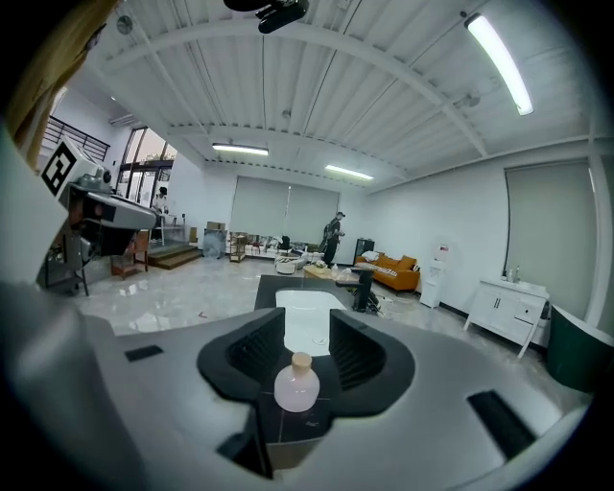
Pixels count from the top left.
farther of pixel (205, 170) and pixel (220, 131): pixel (205, 170)
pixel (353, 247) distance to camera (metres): 4.84
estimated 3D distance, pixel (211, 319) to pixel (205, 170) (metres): 4.53
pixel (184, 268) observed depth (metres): 2.48
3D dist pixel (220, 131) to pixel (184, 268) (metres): 2.82
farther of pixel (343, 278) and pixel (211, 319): pixel (343, 278)
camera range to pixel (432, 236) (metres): 2.47
